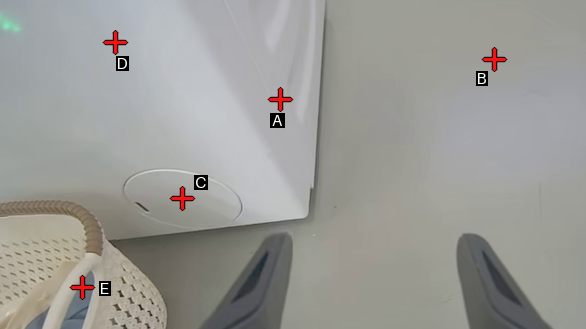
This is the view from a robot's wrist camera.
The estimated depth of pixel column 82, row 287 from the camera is 327 millimeters.
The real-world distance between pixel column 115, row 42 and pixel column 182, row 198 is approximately 167 millimeters.
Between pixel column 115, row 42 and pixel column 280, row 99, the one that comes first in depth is pixel column 115, row 42.
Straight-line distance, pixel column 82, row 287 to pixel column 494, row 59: 471 millimeters.
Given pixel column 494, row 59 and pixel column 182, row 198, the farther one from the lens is pixel column 494, row 59.
